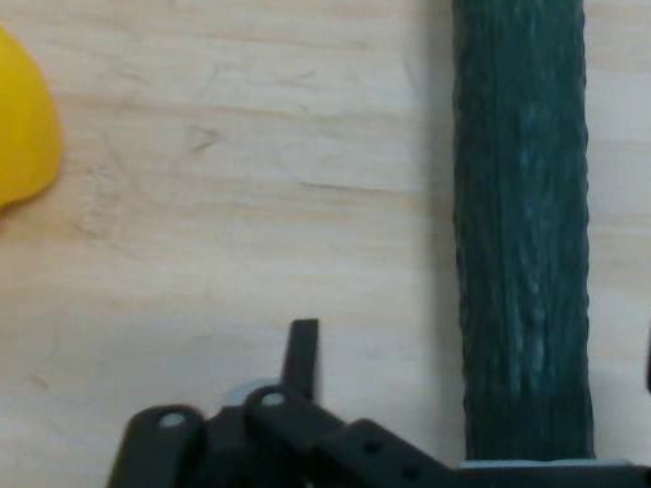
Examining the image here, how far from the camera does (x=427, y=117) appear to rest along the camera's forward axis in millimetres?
254

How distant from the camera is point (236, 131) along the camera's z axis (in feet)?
0.84

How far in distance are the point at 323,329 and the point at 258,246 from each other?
0.03m

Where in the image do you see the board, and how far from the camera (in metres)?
(230,203), 0.251 metres

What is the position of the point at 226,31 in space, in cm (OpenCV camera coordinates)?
(-3.4, -7.2, 26.7)

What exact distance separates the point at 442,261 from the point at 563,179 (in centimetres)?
4.8

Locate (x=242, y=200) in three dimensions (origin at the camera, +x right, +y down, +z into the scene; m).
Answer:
(-0.027, -0.014, 0.251)

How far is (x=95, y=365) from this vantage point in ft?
0.79

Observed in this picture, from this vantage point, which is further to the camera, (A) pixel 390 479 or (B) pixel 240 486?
(B) pixel 240 486

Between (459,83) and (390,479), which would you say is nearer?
(390,479)

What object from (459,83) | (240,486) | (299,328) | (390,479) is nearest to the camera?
(390,479)

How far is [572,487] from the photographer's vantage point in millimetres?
112

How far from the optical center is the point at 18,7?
0.902 ft

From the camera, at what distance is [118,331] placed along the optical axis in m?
0.24

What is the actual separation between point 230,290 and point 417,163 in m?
0.07

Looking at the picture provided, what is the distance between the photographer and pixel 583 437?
196 mm

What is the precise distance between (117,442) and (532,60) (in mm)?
164

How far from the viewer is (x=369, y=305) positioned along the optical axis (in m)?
0.24

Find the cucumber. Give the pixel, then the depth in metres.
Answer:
(519, 203), 0.208 metres
